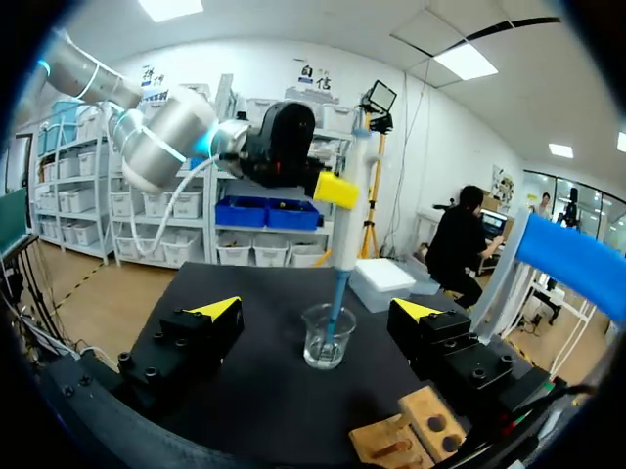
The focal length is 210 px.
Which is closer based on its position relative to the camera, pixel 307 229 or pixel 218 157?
pixel 218 157

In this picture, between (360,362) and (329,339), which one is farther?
(360,362)

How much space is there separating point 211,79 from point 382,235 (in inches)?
109.92

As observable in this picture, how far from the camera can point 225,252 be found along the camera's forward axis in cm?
165.0

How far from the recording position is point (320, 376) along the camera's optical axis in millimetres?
234

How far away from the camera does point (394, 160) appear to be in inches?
90.86

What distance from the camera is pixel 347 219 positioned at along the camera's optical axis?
0.656 feet

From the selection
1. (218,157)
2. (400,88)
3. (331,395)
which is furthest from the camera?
(400,88)

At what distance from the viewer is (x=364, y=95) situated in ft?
4.45

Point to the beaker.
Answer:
(329, 338)

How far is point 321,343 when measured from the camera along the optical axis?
0.23m

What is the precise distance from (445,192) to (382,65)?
6.587 ft

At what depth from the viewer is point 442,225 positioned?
137.0 centimetres

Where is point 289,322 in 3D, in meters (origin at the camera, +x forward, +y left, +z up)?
(0.341, 0.050, -0.169)

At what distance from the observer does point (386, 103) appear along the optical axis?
1.41 meters

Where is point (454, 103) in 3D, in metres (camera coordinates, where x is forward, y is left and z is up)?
(2.255, -2.155, 1.974)

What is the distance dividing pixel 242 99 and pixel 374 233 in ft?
6.37

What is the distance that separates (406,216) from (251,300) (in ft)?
8.38
